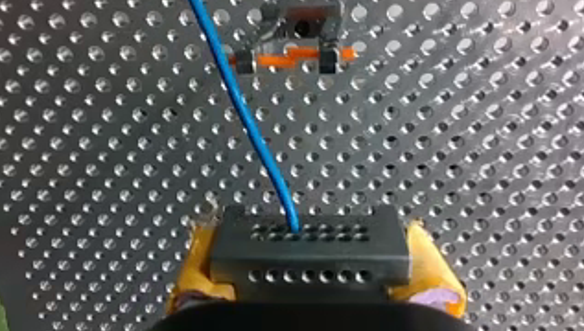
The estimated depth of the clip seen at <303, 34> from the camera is 8.0 inches.
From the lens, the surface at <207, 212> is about 15.2 inches away.
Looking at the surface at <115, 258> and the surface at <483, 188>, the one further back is the surface at <115, 258>.
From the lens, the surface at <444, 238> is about 14.7 inches away.
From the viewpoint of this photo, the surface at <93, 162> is 14.9 inches away.
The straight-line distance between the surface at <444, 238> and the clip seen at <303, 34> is 8.7 inches.
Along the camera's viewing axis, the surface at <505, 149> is 13.4 inches out.
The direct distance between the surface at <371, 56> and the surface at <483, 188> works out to 4.5 inches.
